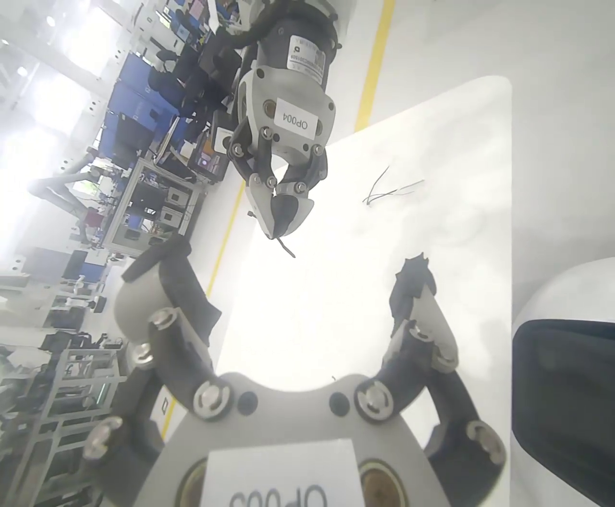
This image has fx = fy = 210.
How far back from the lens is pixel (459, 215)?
The depth is 30.5cm.

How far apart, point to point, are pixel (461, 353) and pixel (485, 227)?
They're about 16.3cm apart.

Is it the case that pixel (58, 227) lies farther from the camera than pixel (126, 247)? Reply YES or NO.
YES

